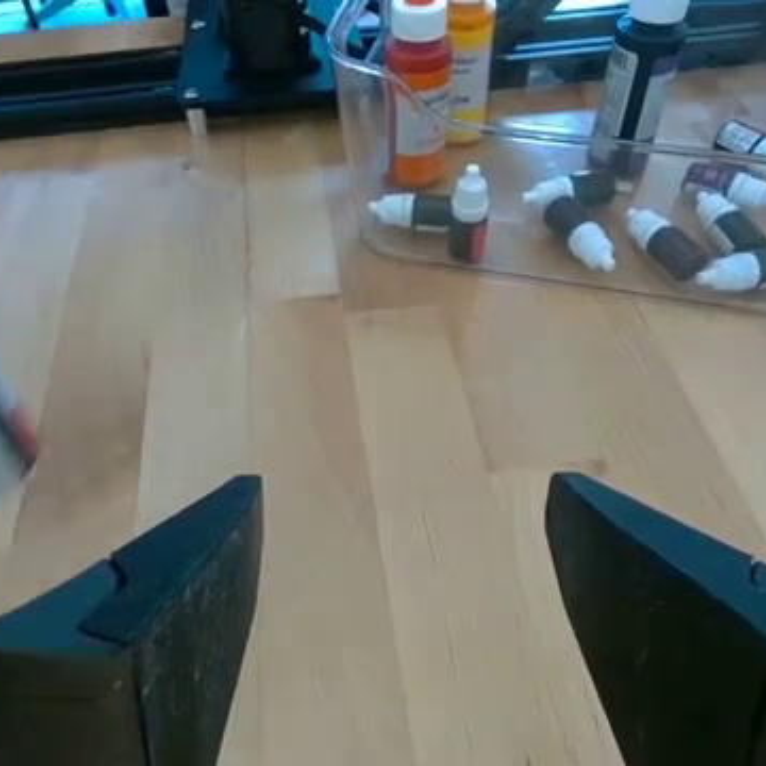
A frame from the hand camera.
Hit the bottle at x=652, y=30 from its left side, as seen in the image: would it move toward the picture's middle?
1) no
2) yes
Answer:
1)
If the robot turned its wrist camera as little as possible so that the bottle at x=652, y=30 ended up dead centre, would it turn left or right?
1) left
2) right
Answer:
2)
